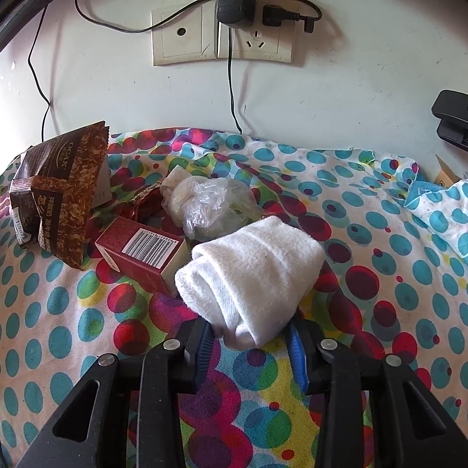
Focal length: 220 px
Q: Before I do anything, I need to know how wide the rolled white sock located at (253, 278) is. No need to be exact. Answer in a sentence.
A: For the rolled white sock located at (253, 278), the width is 6 cm.
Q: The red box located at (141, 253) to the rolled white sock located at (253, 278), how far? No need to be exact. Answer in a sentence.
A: The segment joining the red box located at (141, 253) and the rolled white sock located at (253, 278) has a length of 7 cm.
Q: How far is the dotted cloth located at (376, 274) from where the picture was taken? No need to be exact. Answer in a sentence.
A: In this image, the depth of the dotted cloth located at (376, 274) is roughly 15 cm.
